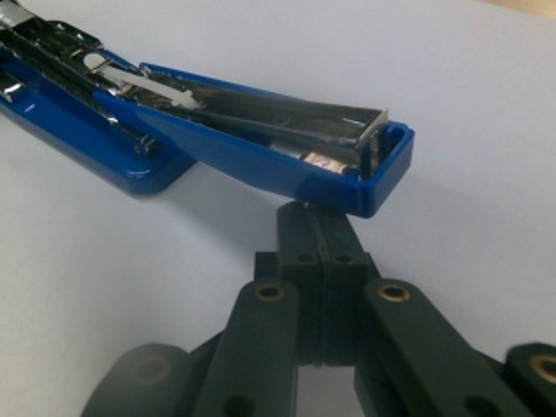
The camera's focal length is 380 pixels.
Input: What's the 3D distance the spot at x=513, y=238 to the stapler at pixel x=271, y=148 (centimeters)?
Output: 10.0
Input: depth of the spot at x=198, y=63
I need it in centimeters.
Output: 20.2
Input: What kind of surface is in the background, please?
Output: A plain, whitish surface.
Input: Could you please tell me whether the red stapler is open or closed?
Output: The stapler is actually blue rather than red, and it is open.
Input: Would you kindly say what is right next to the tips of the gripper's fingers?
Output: One end of the opened stapler is right next to the fingertips.
